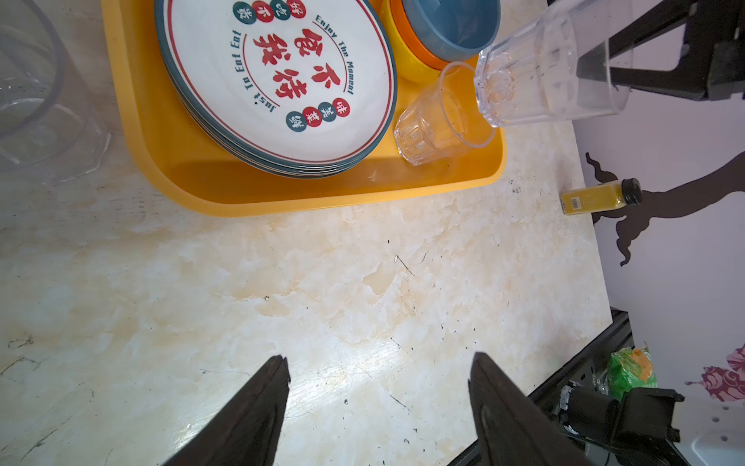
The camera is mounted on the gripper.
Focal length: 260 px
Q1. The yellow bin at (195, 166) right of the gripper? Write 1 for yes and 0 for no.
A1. 0

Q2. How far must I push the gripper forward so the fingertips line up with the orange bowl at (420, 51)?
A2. 0.251 m

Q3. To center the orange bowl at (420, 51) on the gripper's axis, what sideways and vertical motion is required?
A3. right 0.049 m / up 0.114 m

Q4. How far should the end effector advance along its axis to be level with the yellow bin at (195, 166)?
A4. 0.153 m

